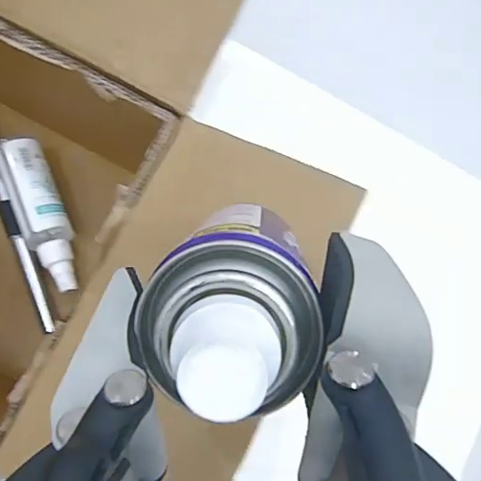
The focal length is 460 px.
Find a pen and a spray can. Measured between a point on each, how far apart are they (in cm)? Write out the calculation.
Pen: pixel (22, 244), depth ~ 39.5 cm
Spray can: pixel (226, 295), depth ~ 9.6 cm
Offset in the image plane ~ 19.2 cm
Depth offset = 39.5 - 9.6 = 29.9 cm
Distance = sqrt(offset in the image plane**2 + depth offset**2) = sqrt(19.2**2 + 29.9**2) = 35.5 cm
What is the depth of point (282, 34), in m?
1.151
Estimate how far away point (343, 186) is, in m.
0.274
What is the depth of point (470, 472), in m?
1.020
